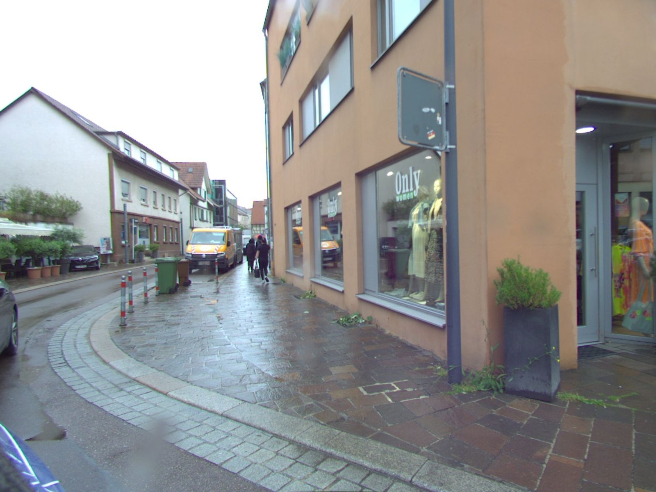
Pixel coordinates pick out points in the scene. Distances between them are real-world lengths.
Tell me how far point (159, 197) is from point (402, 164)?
34514 millimetres

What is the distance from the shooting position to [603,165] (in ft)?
17.0

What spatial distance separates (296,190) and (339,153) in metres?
4.49

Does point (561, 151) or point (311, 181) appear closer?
point (561, 151)

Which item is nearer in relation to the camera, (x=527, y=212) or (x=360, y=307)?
(x=527, y=212)

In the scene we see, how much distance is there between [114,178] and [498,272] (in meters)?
28.6

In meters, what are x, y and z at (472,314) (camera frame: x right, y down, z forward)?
(4.17, 1.92, 11.66)

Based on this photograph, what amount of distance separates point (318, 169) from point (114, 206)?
2205 cm

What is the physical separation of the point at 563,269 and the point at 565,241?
321 mm

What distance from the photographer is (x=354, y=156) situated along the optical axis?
24.9 ft

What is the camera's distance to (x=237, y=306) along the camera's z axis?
9803mm

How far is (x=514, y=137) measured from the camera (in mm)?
3994

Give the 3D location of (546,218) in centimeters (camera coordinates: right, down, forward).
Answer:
(225, -28, 414)

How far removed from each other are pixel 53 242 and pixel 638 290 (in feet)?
75.3

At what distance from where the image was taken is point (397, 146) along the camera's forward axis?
19.2 feet

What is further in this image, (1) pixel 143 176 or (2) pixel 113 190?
(1) pixel 143 176

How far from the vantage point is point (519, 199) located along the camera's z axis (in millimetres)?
4046

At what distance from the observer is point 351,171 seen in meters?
7.78

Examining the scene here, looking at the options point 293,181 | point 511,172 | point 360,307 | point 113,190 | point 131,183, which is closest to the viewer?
point 511,172

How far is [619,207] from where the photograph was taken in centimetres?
517

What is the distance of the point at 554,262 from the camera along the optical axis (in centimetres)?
416

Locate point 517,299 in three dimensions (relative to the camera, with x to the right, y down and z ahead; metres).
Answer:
(1.71, 0.47, 3.64)

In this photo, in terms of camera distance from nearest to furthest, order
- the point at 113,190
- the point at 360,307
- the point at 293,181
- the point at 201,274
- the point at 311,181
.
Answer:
the point at 360,307, the point at 311,181, the point at 293,181, the point at 201,274, the point at 113,190
